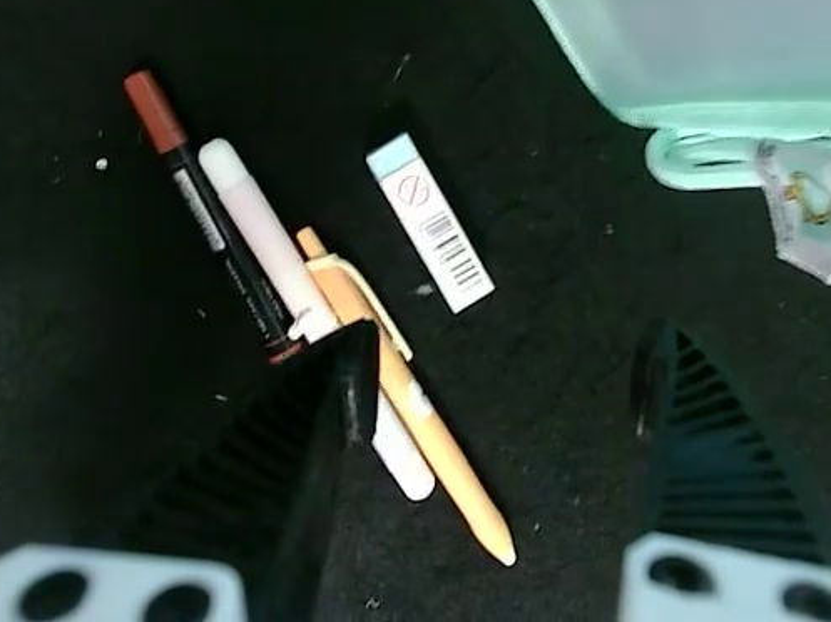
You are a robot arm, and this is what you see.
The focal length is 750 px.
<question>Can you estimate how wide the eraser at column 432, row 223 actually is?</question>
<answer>1.8 cm.</answer>
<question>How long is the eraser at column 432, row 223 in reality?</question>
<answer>6.5 cm.</answer>
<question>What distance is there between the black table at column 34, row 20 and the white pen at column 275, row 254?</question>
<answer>10.5 cm.</answer>
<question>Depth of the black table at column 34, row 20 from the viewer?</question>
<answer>24.0 cm.</answer>
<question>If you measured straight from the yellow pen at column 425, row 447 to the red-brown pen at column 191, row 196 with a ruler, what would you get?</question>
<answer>12.0 cm.</answer>
